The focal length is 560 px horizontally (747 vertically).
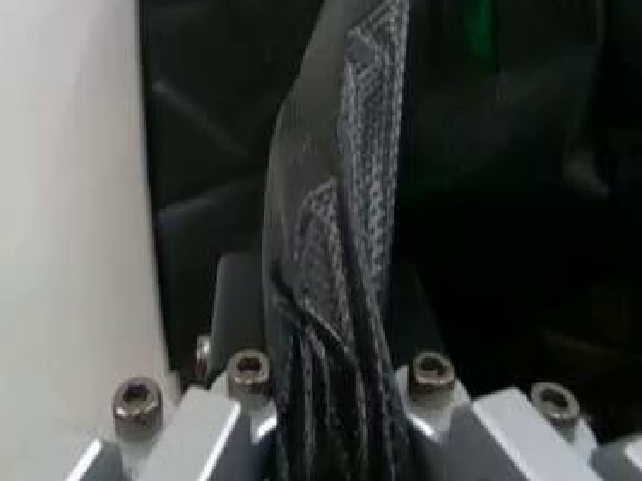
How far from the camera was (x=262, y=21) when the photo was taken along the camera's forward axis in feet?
1.239

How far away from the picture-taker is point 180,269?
0.375m

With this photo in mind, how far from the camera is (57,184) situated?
1.212 ft

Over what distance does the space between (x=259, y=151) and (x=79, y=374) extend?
18.9cm

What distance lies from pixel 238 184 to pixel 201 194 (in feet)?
0.103

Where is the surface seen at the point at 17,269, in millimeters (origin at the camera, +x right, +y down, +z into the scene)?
(-215, 16, 372)

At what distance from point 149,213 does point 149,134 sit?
0.218 ft

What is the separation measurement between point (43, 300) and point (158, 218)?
0.107 meters

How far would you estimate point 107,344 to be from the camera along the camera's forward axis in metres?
0.413

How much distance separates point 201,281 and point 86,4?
15.9 cm

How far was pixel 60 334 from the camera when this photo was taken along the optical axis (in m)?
0.395

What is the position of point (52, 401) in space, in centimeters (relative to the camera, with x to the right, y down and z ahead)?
(-20.6, 9.3, 40.4)

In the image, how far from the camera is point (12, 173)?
355mm

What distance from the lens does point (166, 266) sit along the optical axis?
36.9 centimetres

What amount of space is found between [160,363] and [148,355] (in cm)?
1.1

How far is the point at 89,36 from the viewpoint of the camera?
35.5 cm

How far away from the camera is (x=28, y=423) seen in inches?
15.75

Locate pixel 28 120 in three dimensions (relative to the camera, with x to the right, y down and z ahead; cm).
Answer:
(-19.6, -6.0, 35.1)
